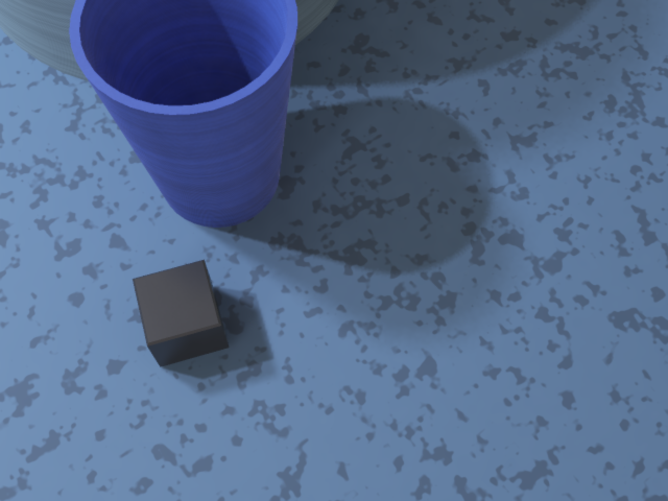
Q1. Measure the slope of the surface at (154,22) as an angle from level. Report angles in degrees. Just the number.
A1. 83

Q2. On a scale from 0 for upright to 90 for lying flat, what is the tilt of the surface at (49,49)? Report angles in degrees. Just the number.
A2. 2

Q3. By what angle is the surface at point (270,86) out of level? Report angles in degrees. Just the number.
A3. 84

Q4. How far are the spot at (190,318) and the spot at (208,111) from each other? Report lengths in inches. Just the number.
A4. 3.1

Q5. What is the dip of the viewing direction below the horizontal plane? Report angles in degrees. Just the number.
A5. 65

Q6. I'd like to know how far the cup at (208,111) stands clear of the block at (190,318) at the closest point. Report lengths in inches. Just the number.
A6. 0.9

